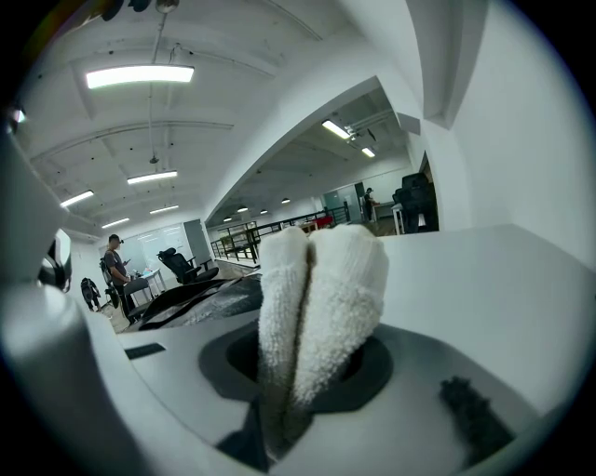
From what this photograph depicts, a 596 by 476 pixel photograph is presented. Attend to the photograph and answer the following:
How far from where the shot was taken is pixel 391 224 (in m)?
4.151

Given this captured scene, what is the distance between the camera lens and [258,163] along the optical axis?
2.368m

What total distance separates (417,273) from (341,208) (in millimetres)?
5542

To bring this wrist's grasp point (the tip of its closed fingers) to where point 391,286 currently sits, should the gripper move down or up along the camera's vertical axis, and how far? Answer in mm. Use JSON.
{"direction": "down", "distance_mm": 38}

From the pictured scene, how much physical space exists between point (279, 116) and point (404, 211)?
2.232 metres

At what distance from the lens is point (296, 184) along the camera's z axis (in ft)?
17.397

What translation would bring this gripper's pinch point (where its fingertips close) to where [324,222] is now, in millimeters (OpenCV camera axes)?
(826, -599, 4458)

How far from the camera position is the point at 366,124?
2.541m

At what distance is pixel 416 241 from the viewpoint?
40.1 cm

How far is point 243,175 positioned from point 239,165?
0.242 m

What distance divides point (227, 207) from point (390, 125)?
6.436m

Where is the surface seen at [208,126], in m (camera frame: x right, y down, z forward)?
(-1.928, -2.371, 2.166)

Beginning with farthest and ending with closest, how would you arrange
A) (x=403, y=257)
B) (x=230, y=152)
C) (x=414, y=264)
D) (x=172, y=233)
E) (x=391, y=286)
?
(x=172, y=233) > (x=230, y=152) > (x=403, y=257) > (x=414, y=264) > (x=391, y=286)

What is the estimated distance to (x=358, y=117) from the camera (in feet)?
9.008

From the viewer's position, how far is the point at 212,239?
5510 mm

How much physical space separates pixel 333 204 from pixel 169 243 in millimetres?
7082

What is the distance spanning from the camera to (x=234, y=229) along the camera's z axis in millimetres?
5319

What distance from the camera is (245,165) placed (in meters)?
2.548

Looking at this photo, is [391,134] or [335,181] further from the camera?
[335,181]

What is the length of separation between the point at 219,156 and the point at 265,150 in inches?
92.17

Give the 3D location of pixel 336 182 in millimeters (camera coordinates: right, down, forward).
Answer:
(1497, -2298, 5365)

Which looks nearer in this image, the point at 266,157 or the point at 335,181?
the point at 266,157

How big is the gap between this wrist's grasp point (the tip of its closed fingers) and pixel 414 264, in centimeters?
32.4

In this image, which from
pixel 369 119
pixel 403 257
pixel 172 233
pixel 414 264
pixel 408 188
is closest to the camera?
pixel 414 264

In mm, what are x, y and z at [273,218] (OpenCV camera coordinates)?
(-1037, -832, 5411)

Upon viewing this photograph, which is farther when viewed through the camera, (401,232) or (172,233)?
(172,233)

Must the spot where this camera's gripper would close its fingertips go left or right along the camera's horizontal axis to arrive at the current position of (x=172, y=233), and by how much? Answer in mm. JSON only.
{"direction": "left", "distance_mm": 5376}
